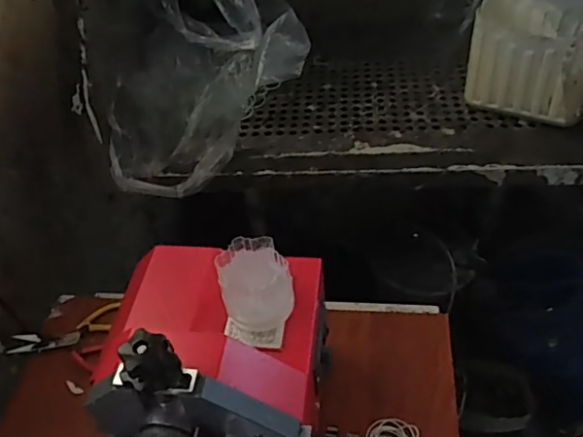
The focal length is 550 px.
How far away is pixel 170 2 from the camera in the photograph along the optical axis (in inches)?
35.99

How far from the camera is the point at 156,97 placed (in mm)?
992

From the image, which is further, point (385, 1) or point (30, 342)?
point (385, 1)

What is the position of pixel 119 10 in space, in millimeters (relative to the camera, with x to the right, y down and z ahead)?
(-308, -373, 976)

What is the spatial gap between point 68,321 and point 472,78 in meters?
0.769

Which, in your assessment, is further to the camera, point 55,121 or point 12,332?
point 55,121

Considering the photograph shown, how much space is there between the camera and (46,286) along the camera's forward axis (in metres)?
1.030

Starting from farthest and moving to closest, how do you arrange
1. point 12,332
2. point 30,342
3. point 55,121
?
point 55,121 > point 12,332 > point 30,342

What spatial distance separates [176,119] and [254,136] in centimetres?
14.5

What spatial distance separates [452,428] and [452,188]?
737 mm

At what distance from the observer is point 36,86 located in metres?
1.013

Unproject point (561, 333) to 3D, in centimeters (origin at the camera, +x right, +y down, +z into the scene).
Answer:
(55.0, 23.5, 112.0)

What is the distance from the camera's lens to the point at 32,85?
1.002m

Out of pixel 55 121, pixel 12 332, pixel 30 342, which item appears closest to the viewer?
pixel 30 342

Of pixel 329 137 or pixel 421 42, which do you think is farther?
pixel 421 42

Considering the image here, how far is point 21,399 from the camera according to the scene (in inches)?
29.98

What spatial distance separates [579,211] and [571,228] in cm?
4.1

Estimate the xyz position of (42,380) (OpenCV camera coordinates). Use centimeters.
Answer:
(-35.3, 22.9, 77.7)

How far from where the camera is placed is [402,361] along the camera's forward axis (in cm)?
72.5

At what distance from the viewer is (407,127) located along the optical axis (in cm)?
96.7

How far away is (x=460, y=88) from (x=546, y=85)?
0.589 feet

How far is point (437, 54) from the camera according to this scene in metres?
1.052

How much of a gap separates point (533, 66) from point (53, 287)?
36.84 inches
